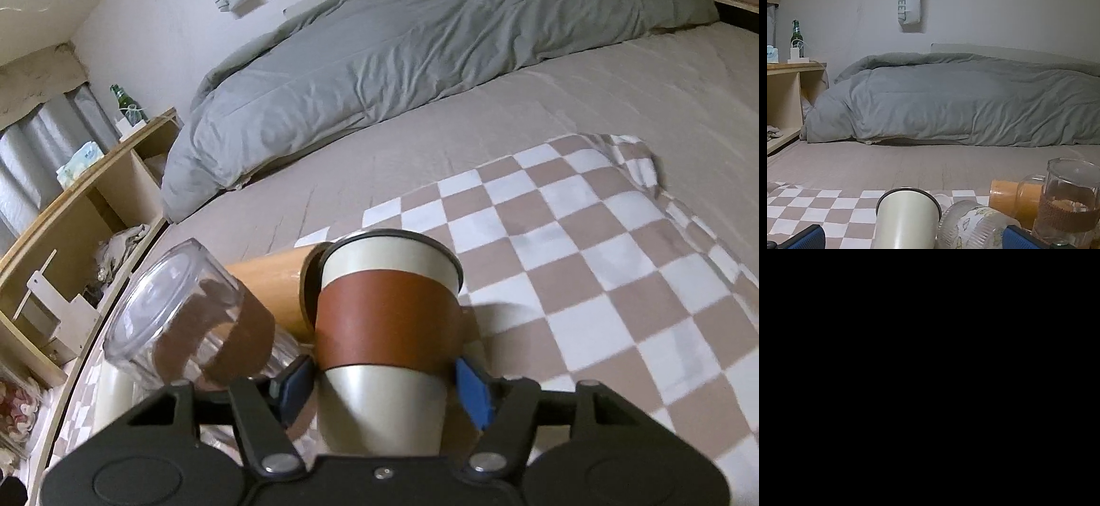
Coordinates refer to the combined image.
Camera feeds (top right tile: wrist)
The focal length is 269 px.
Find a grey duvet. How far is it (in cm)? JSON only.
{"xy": [986, 97], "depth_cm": 102.3}
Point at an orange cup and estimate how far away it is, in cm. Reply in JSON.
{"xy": [1013, 201], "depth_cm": 31.5}
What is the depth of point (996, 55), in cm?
127.1
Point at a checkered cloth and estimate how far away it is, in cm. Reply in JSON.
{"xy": [795, 208], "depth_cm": 41.0}
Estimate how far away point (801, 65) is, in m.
1.014
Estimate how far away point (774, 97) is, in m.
1.029
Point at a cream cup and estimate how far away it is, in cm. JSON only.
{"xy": [903, 240], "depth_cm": 25.9}
